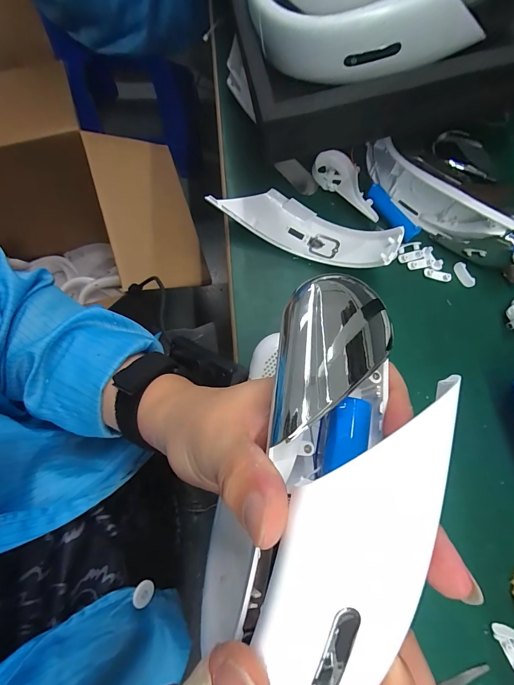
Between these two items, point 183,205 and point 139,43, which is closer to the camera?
point 183,205

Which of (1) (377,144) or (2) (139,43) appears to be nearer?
(1) (377,144)

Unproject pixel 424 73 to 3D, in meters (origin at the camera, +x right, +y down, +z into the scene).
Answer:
(0.117, -0.190, 0.240)

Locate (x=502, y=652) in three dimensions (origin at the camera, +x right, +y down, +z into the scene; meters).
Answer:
(0.203, 0.258, 0.274)

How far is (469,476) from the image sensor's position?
1.012 ft

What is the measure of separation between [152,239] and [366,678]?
2.614 ft

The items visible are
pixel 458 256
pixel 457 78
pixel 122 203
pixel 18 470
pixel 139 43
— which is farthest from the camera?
pixel 139 43

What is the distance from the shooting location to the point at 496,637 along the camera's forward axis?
276mm

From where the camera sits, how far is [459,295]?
34.7 centimetres

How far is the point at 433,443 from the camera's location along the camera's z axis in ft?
0.372

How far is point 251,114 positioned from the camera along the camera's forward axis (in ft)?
1.242

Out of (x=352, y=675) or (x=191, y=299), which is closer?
(x=352, y=675)

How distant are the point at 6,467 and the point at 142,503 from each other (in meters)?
0.146

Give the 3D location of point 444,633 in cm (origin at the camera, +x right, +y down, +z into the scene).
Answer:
(15.8, 24.8, 27.9)

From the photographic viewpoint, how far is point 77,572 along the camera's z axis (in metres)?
0.241

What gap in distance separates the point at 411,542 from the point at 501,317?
0.311 metres

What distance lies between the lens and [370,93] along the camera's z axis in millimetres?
243

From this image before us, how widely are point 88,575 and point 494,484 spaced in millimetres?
357

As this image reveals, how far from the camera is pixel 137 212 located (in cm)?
78.6

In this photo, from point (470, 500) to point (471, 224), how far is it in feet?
0.870

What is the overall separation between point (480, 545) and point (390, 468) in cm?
28.2

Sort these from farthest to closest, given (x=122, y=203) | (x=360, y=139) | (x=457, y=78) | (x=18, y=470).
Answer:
(x=122, y=203) > (x=360, y=139) > (x=457, y=78) > (x=18, y=470)

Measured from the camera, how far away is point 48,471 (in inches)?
9.73
